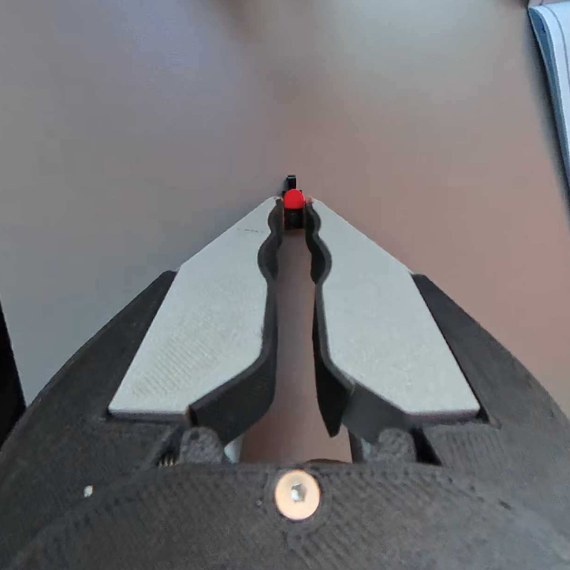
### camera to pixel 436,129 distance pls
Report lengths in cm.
approximately 16 centimetres

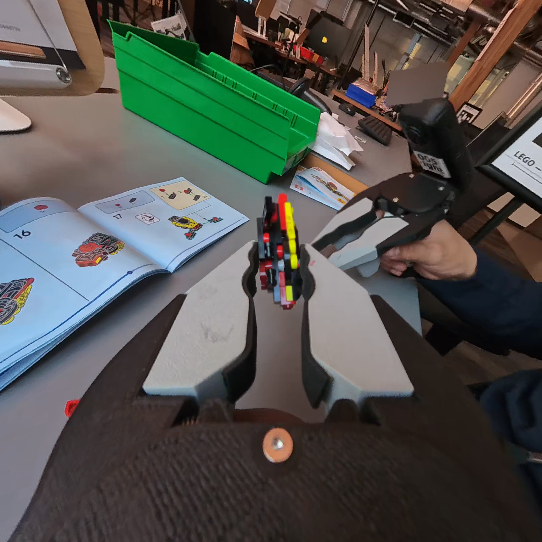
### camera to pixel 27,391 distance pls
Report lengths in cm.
approximately 13 centimetres

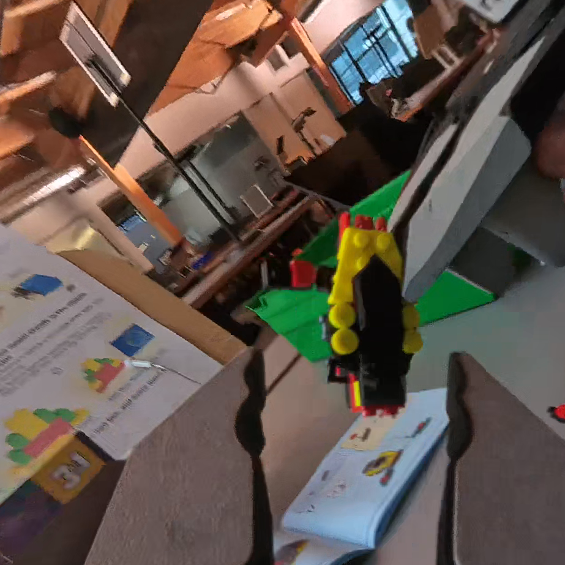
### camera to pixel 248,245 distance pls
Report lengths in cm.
approximately 251 centimetres

